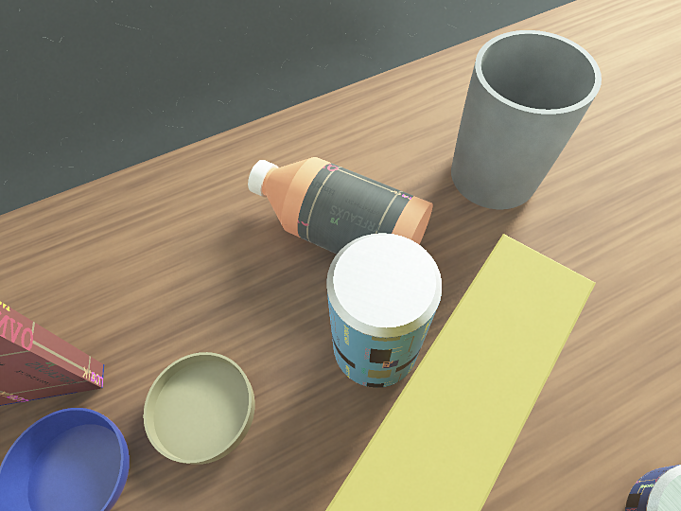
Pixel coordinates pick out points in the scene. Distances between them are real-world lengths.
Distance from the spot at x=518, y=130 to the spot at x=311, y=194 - 6 in
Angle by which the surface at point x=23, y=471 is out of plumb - 21 degrees
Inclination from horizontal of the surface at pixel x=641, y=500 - 90 degrees
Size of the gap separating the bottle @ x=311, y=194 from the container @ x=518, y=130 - 2 in
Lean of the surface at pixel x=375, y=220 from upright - 65 degrees
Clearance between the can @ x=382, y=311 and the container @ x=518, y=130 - 5 in
